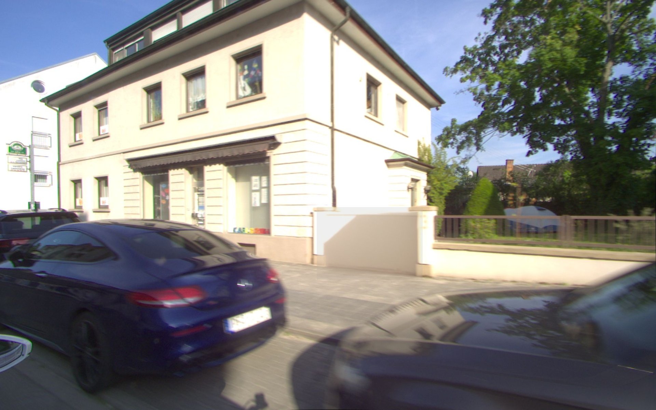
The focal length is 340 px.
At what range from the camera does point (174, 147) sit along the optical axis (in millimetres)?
12092

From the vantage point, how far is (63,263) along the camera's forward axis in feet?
10.9

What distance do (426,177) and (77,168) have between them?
17.0 meters

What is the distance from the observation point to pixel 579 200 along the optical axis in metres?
20.7

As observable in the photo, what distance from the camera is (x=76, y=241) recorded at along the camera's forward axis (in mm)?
3403

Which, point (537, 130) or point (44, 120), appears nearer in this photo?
point (537, 130)

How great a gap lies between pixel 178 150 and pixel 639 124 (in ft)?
58.4

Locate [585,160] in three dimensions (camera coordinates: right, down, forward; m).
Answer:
(11.84, -2.23, 15.43)

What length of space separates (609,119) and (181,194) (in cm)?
1797

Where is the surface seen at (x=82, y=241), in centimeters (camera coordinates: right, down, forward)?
(-250, 29, 341)

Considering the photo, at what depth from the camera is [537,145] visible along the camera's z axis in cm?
1779

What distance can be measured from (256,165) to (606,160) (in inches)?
569

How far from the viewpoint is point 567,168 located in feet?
70.9

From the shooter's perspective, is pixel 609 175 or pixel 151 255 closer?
pixel 151 255

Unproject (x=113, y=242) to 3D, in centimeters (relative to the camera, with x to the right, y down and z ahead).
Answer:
(-201, 28, 314)

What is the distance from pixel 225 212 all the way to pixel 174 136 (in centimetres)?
381

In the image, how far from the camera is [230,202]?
1098 cm

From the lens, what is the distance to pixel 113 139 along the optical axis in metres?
14.7

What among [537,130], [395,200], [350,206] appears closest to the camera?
[350,206]

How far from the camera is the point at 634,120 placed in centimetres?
1335

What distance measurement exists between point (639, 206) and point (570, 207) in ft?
9.95

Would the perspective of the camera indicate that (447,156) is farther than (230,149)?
Yes

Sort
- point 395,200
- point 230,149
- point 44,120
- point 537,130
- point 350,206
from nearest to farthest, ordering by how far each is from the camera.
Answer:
point 230,149, point 350,206, point 395,200, point 537,130, point 44,120
